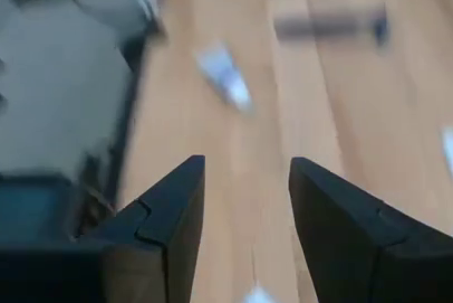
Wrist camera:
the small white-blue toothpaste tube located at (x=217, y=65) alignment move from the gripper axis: Left: 14 millimetres, then down: 35 millimetres
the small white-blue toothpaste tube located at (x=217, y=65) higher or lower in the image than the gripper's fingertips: Higher
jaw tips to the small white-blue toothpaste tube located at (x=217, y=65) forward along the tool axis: 267 millimetres
